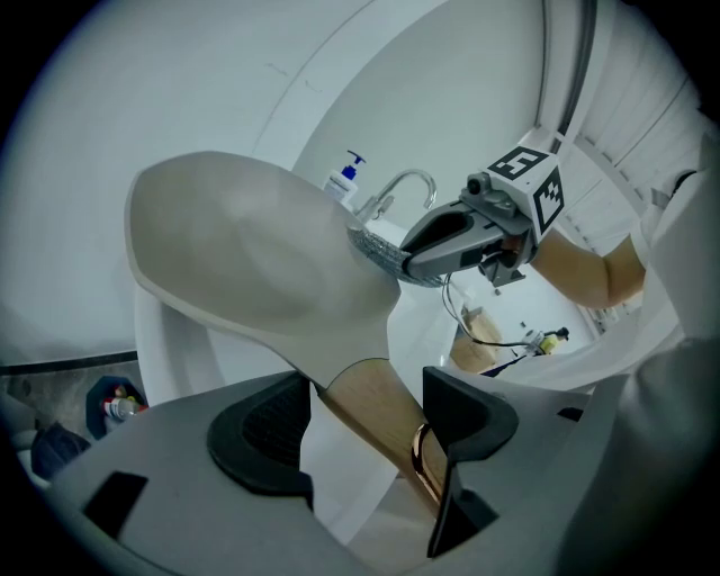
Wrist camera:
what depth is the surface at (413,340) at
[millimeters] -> ~419mm.
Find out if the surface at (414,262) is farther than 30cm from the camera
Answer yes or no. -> No.
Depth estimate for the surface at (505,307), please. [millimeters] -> ~3017mm.
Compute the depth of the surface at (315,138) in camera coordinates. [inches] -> ~15.4in.
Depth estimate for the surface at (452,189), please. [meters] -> ~1.031m.
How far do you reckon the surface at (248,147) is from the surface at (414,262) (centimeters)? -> ~37.5cm.
